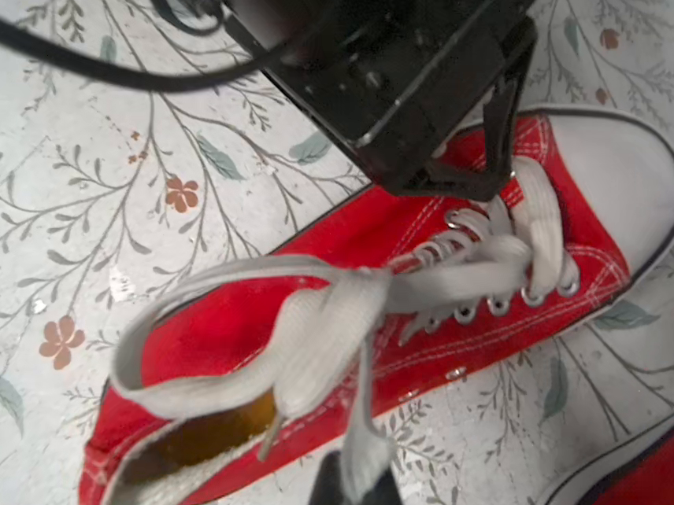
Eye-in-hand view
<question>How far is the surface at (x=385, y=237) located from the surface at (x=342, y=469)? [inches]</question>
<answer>4.5 in</answer>
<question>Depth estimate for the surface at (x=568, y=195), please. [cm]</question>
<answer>20.4 cm</answer>
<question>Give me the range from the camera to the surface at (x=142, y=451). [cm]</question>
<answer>15.4 cm</answer>
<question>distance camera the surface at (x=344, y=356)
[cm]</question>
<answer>12.2 cm</answer>
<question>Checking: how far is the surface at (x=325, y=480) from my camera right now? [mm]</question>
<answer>90 mm</answer>
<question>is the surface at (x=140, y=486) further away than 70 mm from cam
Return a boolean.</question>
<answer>true</answer>
